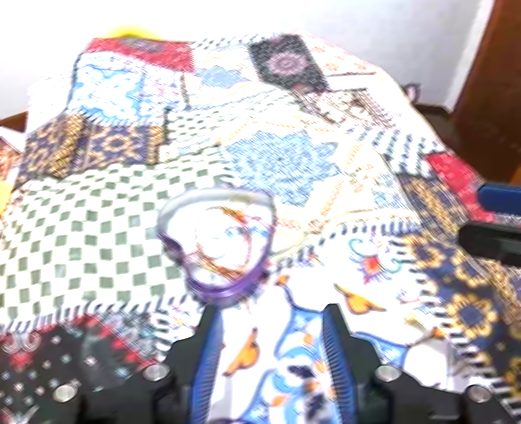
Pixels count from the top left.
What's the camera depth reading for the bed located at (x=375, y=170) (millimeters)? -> around 305 mm
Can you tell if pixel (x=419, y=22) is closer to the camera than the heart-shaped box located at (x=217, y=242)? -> no
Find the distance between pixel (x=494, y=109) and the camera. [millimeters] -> around 1500 mm
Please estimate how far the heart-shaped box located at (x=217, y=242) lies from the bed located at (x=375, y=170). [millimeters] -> around 176 mm
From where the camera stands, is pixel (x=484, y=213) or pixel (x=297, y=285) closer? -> pixel (x=297, y=285)
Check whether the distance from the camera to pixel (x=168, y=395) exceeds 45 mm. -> yes
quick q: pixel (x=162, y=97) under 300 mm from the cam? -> no
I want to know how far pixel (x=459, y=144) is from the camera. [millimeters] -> around 1794 mm
